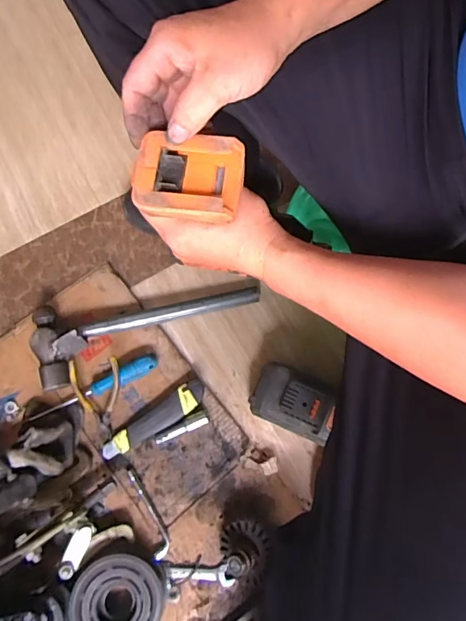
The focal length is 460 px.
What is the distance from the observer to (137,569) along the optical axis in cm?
61.1

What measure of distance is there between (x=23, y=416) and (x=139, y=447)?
0.561 ft

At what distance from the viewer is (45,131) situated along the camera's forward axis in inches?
31.70

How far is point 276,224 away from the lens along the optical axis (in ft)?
1.187

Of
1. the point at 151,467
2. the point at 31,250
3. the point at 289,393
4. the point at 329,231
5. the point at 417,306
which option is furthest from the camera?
the point at 31,250

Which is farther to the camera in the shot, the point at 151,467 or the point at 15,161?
the point at 15,161

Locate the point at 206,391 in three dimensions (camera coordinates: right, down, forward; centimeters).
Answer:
(-3.7, 11.7, 68.4)

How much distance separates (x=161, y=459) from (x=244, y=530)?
15.1 centimetres

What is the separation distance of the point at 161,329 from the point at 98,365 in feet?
0.340

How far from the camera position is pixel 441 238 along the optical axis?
342mm

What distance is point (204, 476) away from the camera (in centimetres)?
66.1

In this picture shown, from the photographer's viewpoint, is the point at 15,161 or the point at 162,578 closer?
the point at 162,578

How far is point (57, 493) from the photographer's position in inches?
25.52

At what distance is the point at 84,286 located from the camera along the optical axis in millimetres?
730

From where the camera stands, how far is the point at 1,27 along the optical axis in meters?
0.838

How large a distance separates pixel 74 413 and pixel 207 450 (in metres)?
0.195

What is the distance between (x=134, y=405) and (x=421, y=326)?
0.487m

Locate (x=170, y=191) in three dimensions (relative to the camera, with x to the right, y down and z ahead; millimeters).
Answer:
(-45, -88, 338)

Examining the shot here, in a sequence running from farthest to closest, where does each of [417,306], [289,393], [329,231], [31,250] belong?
[31,250] > [289,393] > [329,231] > [417,306]

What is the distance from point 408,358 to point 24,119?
2.568 ft

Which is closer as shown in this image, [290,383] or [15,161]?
[290,383]

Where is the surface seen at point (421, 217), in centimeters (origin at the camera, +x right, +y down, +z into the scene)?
(15.0, -7.4, 35.0)

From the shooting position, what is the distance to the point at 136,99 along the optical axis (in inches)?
12.76
